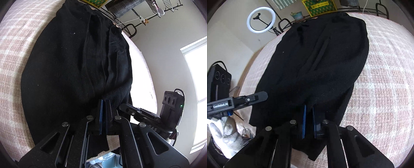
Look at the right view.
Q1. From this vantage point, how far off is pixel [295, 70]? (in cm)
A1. Pixel [295, 70] has a depth from the camera of 18.1 cm.

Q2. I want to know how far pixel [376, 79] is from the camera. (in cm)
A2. Pixel [376, 79] lies at roughly 9.8 cm from the camera.

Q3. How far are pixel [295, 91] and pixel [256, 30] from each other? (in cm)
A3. Going straight from pixel [295, 91] to pixel [256, 30] covers 67.9 cm.

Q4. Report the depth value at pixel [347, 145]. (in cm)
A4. The camera is separated from pixel [347, 145] by 4.9 cm.

